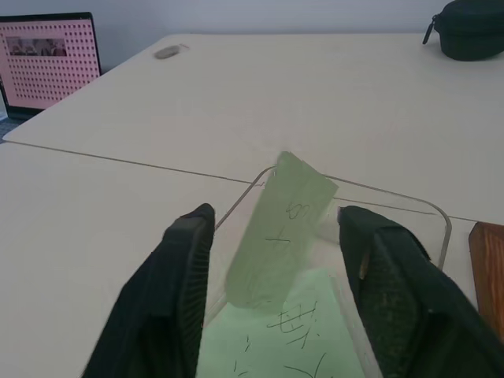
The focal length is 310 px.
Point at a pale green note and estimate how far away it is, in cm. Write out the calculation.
Pixel: (283, 228)
Edges: (246, 307), (310, 166)
Apparent span = √((310 - 246)² + (307 - 166)²) = 155 px
Physical span ≈ 8.4 cm
Distance = focal length · physical span / apparent span = 310 · 8.4 / 155 = 16.8 cm
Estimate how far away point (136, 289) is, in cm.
6.5
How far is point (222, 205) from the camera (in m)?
0.255
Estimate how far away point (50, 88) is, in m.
0.739
